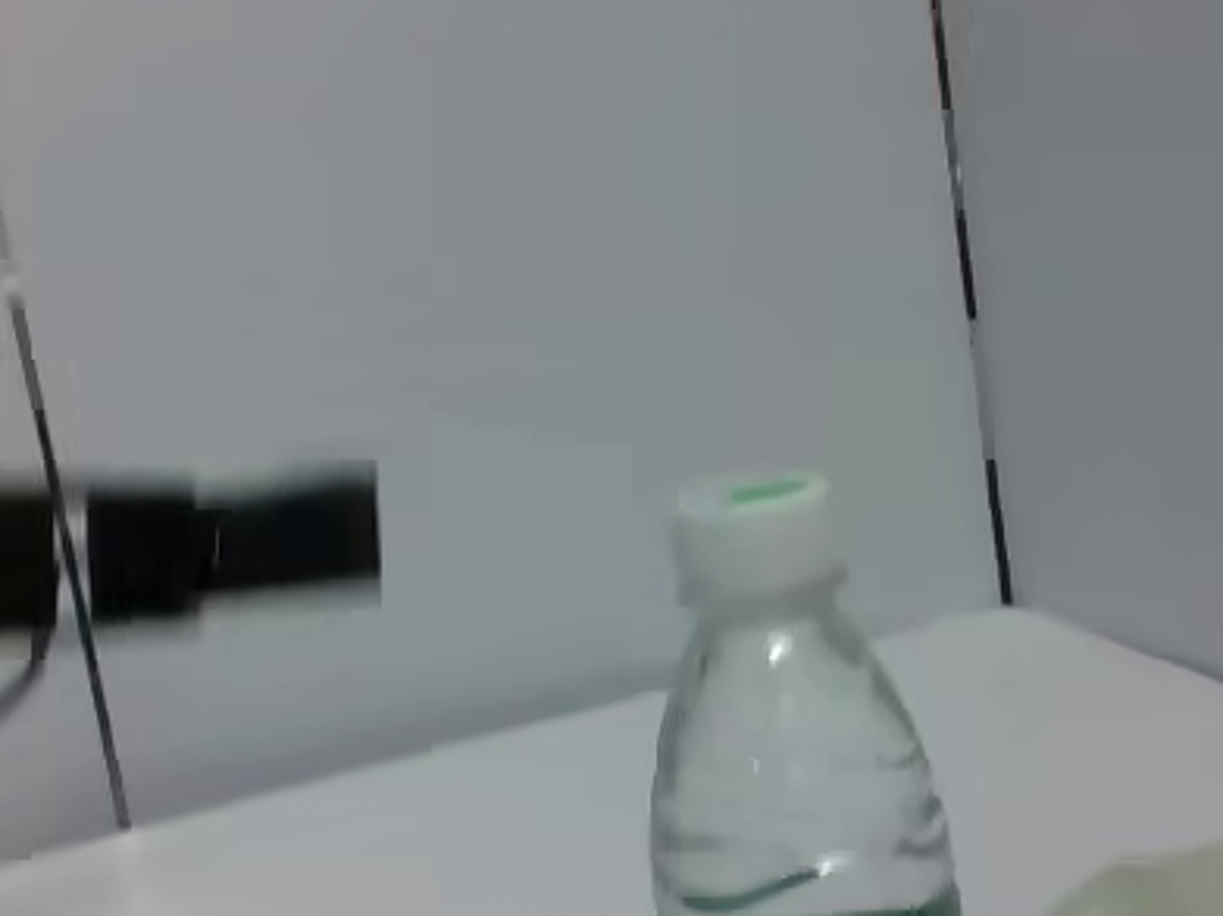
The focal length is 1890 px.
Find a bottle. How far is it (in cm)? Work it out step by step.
Location: (805, 914)
Edges: (651, 841), (943, 811)
Size in the image = sqrt((943 - 651)^2 + (841 - 811)^2) = 294 px
True size: about 5.7 cm
Distance from the camera = focal length * true size / size in the image = 1890 * 5.7 / 294 = 36.6 cm
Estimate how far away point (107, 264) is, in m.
0.74
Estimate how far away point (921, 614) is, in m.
0.86
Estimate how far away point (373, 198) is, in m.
0.77
